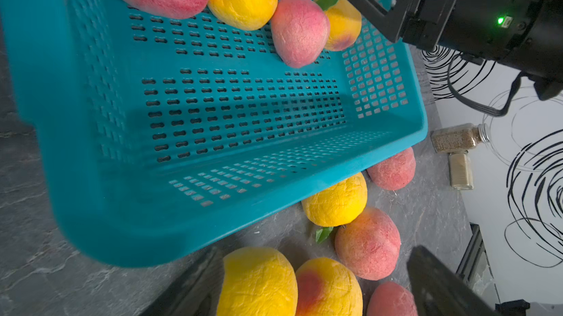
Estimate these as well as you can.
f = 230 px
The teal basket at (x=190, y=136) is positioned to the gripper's left.
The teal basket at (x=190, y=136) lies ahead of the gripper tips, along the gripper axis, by 119 mm.
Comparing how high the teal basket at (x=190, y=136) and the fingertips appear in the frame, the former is higher.
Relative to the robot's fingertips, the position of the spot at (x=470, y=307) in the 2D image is lower.
